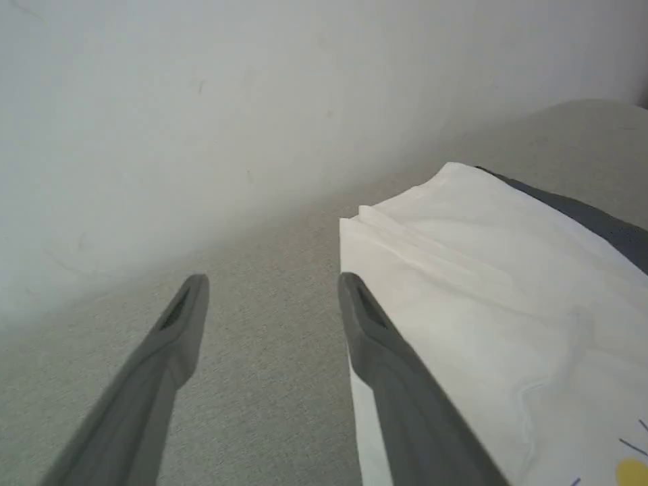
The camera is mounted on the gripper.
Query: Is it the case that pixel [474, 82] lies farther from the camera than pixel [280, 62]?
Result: yes
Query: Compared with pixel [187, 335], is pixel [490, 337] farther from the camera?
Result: yes
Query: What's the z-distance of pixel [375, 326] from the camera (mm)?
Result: roughly 82 millimeters
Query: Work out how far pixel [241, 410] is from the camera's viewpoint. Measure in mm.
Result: roughly 222 millimeters
